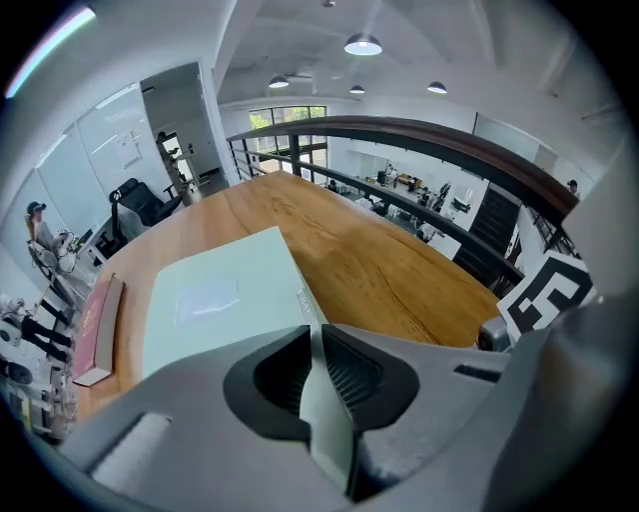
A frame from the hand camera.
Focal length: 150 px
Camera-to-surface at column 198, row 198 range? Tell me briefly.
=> Maybe 8.8 feet.
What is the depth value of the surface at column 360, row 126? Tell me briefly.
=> About 1.3 feet from the camera.
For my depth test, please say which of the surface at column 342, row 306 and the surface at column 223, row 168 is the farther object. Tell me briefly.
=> Probably the surface at column 223, row 168.
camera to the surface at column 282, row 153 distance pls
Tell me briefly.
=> The depth is 17.4 feet.
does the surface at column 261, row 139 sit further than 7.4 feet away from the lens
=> yes
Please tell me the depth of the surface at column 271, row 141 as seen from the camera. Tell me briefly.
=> 15.6 feet from the camera.
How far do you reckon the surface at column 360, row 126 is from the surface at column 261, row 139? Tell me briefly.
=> My estimate is 19.3 feet.
